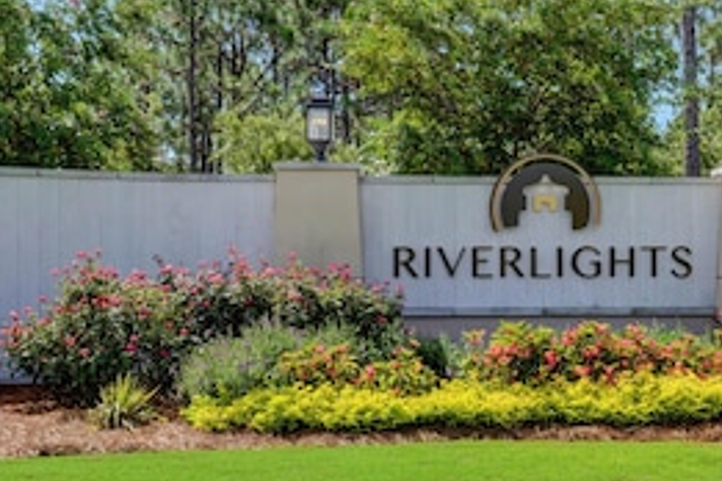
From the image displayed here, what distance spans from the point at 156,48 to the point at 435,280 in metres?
19.8

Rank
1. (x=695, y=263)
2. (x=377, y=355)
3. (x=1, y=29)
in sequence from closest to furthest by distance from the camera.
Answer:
(x=377, y=355) < (x=695, y=263) < (x=1, y=29)

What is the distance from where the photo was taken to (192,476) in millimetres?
5313

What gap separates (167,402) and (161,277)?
157 centimetres

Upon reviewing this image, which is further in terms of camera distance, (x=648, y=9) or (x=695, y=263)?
(x=648, y=9)

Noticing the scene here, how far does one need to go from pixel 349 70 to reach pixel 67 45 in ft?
16.6

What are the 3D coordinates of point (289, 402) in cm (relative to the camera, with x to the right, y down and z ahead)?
(-48, 112, 692)

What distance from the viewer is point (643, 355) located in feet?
24.8

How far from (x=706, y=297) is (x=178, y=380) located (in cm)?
515

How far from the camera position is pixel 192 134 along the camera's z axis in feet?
79.8

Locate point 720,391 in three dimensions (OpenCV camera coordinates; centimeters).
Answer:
(255, 107, 672)

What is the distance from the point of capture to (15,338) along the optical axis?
8.32 m

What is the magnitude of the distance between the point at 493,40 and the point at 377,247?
400 cm

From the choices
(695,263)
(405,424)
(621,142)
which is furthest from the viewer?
(621,142)

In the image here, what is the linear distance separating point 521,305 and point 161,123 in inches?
752

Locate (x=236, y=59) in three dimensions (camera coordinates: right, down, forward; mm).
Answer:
(-3383, -5089, 29556)

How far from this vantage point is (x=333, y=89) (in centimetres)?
2793

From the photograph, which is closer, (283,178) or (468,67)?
(283,178)

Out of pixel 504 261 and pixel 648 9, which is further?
pixel 648 9

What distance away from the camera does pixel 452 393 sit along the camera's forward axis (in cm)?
709

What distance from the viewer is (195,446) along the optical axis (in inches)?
253

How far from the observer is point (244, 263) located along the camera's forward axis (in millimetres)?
9411

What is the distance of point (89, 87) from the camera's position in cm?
1610
